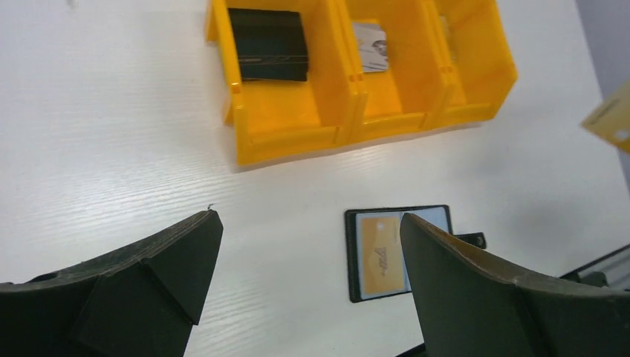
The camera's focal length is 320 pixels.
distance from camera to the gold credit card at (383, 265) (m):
0.374
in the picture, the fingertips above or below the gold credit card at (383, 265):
above
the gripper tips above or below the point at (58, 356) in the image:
above
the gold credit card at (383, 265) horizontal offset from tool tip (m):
right: 0.079
